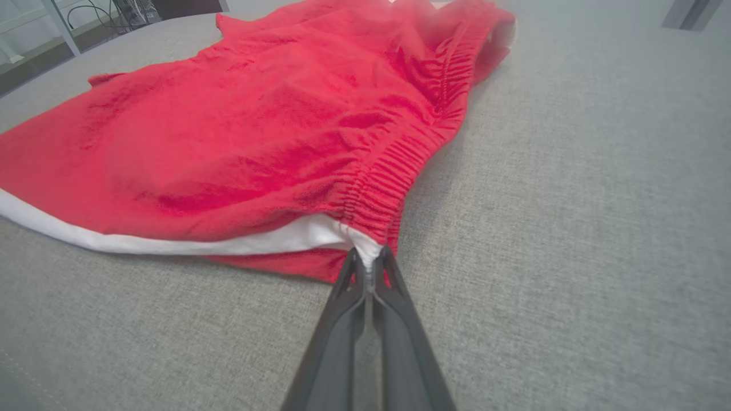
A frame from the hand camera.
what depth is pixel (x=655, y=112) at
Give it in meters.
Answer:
around 0.140 meters
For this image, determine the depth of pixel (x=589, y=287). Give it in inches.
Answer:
around 3.7 inches
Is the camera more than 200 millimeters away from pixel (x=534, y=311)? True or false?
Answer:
false
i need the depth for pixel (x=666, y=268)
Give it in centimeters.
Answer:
around 9.4 centimeters
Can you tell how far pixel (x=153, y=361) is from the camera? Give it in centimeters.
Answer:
around 10.6 centimeters
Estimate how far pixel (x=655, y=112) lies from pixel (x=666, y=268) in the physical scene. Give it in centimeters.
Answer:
around 9.7 centimeters
